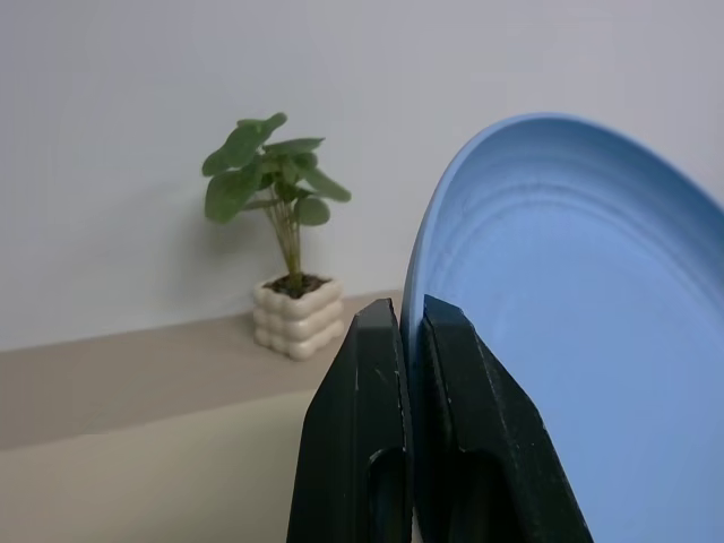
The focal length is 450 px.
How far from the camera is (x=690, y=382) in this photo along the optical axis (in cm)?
16.4

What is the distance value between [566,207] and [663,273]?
55mm

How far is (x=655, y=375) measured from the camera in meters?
0.16

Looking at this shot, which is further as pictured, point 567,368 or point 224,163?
point 224,163

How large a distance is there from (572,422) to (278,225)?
17.59 inches

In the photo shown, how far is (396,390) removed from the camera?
6.6cm

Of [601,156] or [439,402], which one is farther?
[601,156]

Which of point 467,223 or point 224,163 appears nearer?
point 467,223

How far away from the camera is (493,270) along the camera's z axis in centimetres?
13.8

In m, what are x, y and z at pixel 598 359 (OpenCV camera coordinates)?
(0.077, 0.028, 0.145)

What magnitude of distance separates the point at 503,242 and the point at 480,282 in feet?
0.07

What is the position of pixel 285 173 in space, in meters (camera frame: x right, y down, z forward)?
(-0.084, -0.109, 0.493)

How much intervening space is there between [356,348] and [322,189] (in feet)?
1.42

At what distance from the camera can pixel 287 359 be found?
1.751 ft

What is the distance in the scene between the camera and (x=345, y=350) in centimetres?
7.5

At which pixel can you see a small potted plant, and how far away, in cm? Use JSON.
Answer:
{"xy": [292, 283], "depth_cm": 55.0}

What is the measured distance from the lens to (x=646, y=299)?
172 mm

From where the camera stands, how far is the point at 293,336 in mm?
524
